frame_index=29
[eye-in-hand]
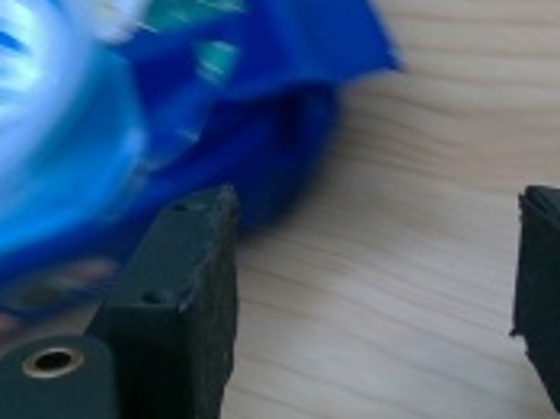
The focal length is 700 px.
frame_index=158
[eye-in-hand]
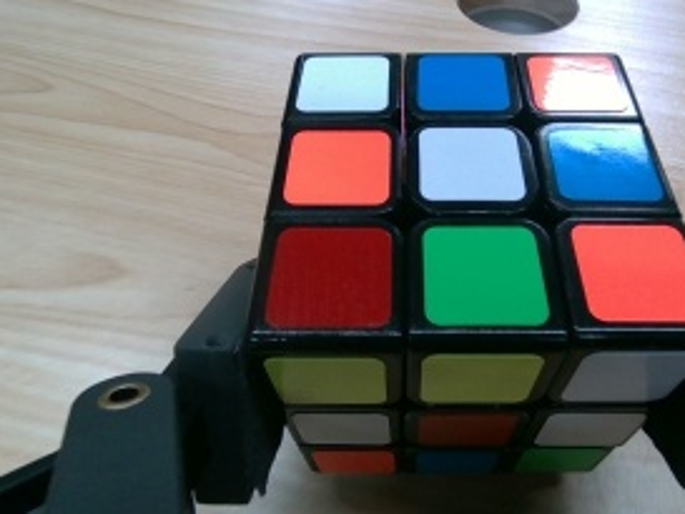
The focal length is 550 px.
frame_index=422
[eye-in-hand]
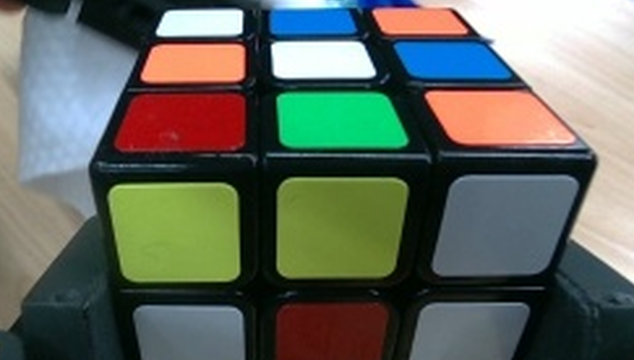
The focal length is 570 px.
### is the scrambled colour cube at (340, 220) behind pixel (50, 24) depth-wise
no

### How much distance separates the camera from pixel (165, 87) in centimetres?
approx. 7.4 cm

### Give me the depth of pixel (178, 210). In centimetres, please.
approx. 6.6 cm

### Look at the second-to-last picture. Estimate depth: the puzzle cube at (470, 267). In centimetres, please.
approx. 6.3 cm

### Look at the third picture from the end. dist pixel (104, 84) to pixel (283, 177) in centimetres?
approx. 4.3 cm

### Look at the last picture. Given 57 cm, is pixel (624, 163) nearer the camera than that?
yes

